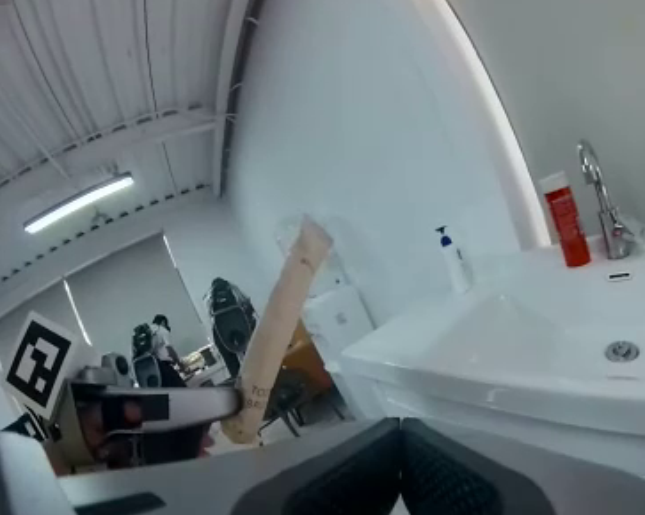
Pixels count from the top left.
Prompt: Is the spot at pixel (x=302, y=393) nearer the camera than the spot at pixel (x=361, y=178), or is it the reverse? Answer in JSON.
Response: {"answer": "spot at pixel (x=361, y=178)"}

Prompt: Tell me the depth offset from the spot at pixel (x=304, y=183) to the spot at pixel (x=175, y=183). Use metres. Answer in JSON.
Response: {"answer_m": 1.90}

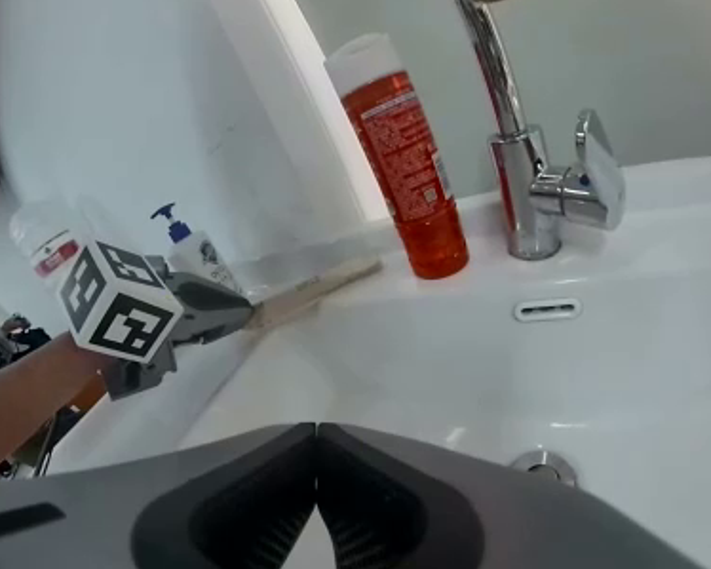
Prompt: Is the spot at pixel (x=360, y=98) nearer the camera than the spot at pixel (x=185, y=75), or is it the reverse? Answer in JSON.
Response: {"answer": "spot at pixel (x=360, y=98)"}

Prompt: Tell me the depth offset from the spot at pixel (x=495, y=170) to the spot at pixel (x=151, y=44). Use metres. Answer in JSON.
Response: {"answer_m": 0.09}

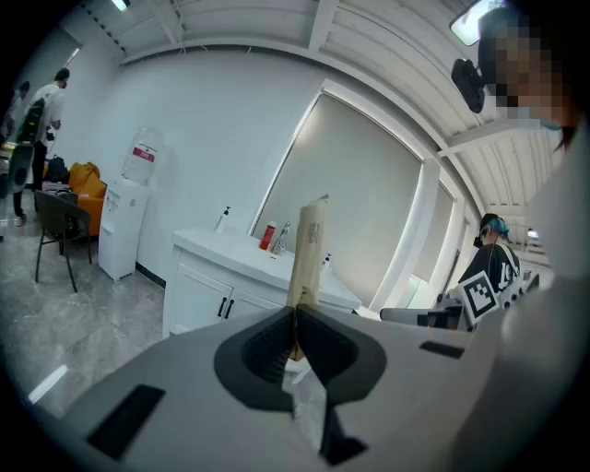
Prompt: Is the spot at pixel (x=313, y=154) nearer the camera than the spot at pixel (x=338, y=302), or is it the reverse? Answer in JSON.
Response: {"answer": "spot at pixel (x=338, y=302)"}

Prompt: Tell me the depth offset from the spot at pixel (x=265, y=192) to the spot at pixel (x=408, y=252). Use metres. Answer in JSON.
Response: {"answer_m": 0.27}

